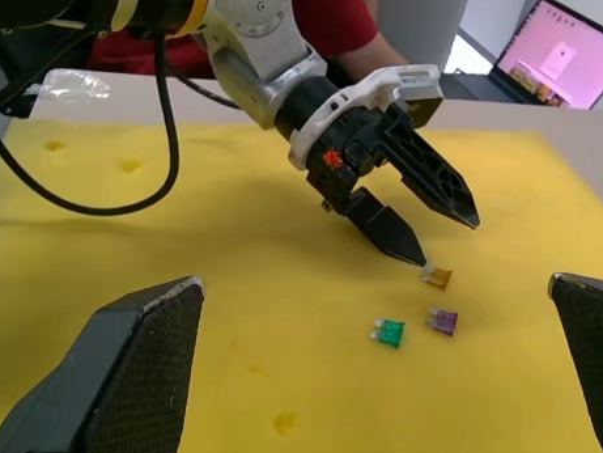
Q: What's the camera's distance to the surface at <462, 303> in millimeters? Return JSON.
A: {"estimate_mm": 324}
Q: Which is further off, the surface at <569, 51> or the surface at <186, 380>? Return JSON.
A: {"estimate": "surface at <569, 51>"}
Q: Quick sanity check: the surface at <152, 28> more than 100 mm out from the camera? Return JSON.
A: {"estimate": true}
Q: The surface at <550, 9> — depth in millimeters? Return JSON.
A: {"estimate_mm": 1280}
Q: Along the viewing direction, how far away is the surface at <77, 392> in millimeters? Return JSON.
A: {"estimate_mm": 63}
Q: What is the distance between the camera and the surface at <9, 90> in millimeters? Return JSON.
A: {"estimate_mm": 310}
